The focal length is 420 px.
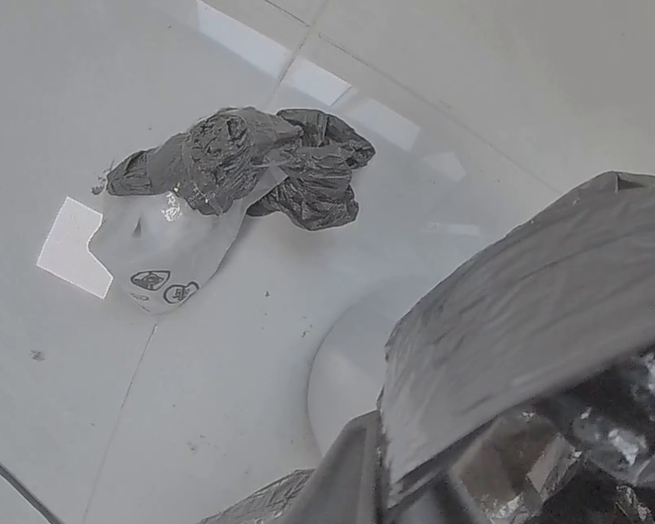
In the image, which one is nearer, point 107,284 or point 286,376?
point 107,284

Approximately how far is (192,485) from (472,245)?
0.318m

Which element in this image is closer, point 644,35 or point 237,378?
point 237,378

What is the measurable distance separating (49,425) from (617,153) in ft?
2.019

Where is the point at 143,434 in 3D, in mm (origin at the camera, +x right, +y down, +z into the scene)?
(-142, 135, 305)

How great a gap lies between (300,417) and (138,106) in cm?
26.8

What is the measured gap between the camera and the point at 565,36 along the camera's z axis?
369 millimetres

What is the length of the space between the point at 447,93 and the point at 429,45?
46 mm

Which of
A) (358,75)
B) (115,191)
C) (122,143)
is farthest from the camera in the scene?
(358,75)

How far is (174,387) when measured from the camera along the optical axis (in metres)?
0.307

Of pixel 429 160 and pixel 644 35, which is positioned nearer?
pixel 429 160

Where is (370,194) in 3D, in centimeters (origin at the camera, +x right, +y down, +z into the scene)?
(3.4, -5.4, 33.1)

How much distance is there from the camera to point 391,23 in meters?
0.318

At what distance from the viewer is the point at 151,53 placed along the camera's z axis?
275 millimetres

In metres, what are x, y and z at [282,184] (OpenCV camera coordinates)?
(-0.031, -0.052, 0.278)

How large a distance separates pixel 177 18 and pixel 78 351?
0.257 meters

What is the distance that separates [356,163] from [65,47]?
0.235 metres

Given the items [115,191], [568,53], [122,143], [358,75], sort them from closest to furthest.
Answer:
[115,191] < [122,143] < [358,75] < [568,53]

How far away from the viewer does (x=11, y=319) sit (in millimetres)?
271

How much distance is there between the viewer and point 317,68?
0.307 meters

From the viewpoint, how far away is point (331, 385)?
0.329 meters

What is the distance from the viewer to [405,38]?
0.323m

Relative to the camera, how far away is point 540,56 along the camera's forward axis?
36.1 centimetres
